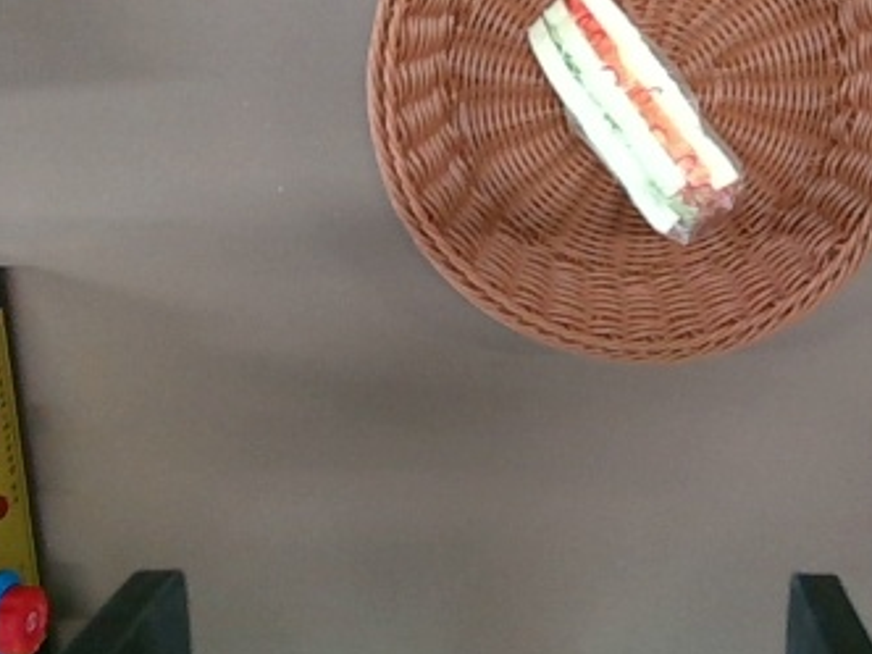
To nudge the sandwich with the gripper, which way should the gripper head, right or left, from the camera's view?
right
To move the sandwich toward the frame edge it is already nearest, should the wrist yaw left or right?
left
